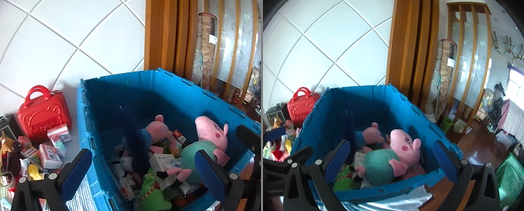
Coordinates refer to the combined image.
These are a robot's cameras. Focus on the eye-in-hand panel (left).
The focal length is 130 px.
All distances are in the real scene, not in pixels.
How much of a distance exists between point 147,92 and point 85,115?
1.434 feet

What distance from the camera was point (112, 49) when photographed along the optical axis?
0.730 metres

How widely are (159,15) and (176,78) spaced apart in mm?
504

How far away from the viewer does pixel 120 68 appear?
82.7cm

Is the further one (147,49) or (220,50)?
(220,50)

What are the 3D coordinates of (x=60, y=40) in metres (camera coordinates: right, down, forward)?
(-0.394, -0.368, 0.544)

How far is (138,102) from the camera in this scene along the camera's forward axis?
647mm

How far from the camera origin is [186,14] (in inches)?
26.66

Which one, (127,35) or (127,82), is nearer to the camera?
(127,82)

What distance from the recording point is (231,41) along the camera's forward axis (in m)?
0.858

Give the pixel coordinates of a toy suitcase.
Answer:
[43,116]

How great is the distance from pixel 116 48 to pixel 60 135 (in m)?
0.605

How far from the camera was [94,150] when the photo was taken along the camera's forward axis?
0.178 m

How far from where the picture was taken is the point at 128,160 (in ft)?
1.221

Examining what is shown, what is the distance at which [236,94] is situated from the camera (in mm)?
2229

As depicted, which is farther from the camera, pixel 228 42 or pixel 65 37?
pixel 228 42

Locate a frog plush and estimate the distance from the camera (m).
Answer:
(153,197), 0.230 m

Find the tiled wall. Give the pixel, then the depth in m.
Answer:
(61, 37), 0.541 m

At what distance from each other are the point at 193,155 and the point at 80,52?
72.9 cm

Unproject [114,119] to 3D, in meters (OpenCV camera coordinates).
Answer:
(-0.082, 0.072, 0.633)
